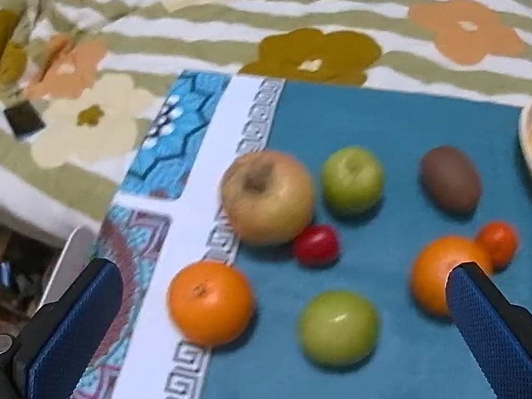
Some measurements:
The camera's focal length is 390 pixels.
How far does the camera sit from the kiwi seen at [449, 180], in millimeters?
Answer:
297
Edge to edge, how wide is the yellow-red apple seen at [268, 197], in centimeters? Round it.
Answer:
7
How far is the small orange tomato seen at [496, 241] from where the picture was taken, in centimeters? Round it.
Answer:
26
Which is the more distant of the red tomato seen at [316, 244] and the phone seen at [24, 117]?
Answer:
phone
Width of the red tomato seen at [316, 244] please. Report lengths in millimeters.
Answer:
36
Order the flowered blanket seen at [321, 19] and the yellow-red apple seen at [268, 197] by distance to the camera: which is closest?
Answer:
yellow-red apple
